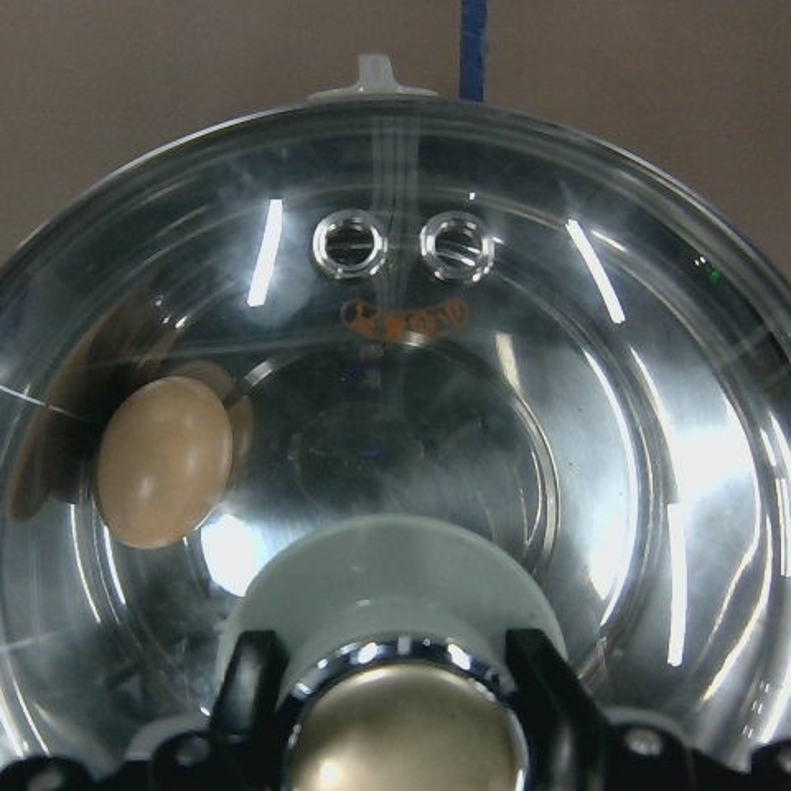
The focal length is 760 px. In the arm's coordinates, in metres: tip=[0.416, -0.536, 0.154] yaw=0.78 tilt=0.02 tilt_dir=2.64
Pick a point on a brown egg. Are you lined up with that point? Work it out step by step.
Brown egg: pixel (162, 465)
Going straight down, the gripper lands at: (391, 676)
Offset right in the picture ≈ -0.066 m
Offset up in the picture ≈ 0.031 m
Picture right, in the arm's axes = (cos(yaw), sin(yaw)) = (cos(0.78), sin(0.78)) = (0.711, 0.703)
Picture up, in the arm's axes = (-sin(yaw), cos(yaw)) = (-0.703, 0.711)
Move = offset right * picture right + offset up * picture up = -0.066 * (0.711, 0.703) + 0.031 * (-0.703, 0.711) = (-0.069, -0.024) m
Target = tip + move = (0.416, -0.536) + (-0.069, -0.024) = (0.347, -0.560) m
Length of the move = sqrt((-0.069)^2 + (-0.024)^2) = 0.073 m
Lined up (within 0.02 m)? 0.073 >= 0.02, so no
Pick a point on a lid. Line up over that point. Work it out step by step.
Lid: pixel (557, 361)
Going straight down, the gripper lands at: (391, 676)
Offset right in the picture ≈ 0.060 m
Offset up in the picture ≈ 0.063 m
Picture right, in the arm's axes = (cos(yaw), sin(yaw)) = (cos(0.78), sin(0.78)) = (0.711, 0.703)
Picture up, in the arm's axes = (-sin(yaw), cos(yaw)) = (-0.703, 0.711)
Move = offset right * picture right + offset up * picture up = 0.060 * (0.711, 0.703) + 0.063 * (-0.703, 0.711) = (-0.002, 0.087) m
Target = tip + move = (0.416, -0.536) + (-0.002, 0.087) = (0.414, -0.449) m
Length of the move = sqrt((-0.002)^2 + 0.087^2) = 0.087 m
Lined up before the move (within 0.02 m)? 0.087 >= 0.02, so no
